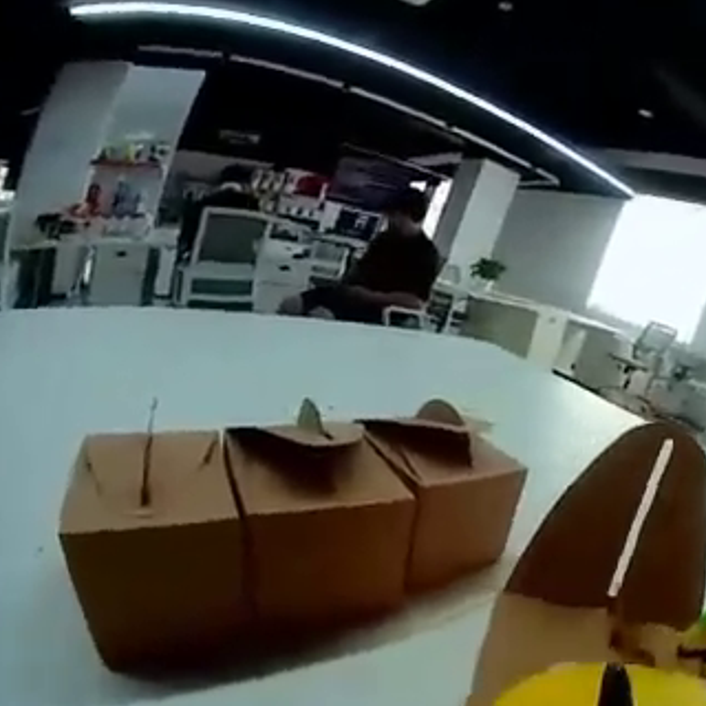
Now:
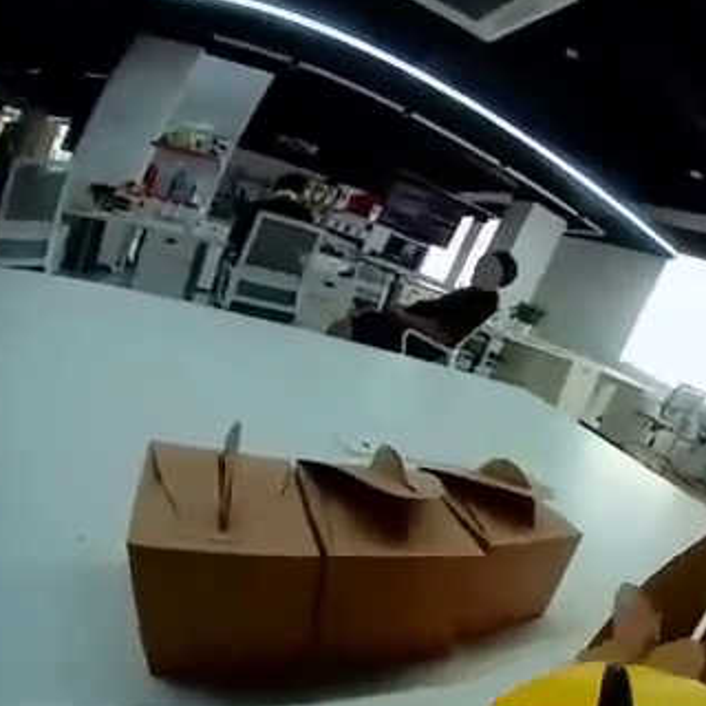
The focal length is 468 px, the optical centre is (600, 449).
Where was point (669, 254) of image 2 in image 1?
[627, 196]
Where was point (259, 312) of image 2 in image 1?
[214, 305]
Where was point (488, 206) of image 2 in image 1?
[438, 168]
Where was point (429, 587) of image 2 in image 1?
[362, 539]
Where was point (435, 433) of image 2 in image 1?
[389, 392]
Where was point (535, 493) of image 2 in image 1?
[470, 429]
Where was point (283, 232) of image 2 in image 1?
[231, 224]
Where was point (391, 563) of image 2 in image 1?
[316, 516]
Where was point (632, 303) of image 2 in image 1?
[593, 248]
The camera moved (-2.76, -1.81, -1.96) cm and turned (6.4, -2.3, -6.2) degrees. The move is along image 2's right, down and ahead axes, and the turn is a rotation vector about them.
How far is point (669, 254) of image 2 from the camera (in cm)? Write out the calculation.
Match in image 1: (627, 196)
Lens distortion: too large to triangulate
Depth by eye ≈ 523.8 cm
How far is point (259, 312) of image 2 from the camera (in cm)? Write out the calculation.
Match in image 1: (214, 305)
Lens distortion: too large to triangulate
Depth by eye ≈ 191.5 cm
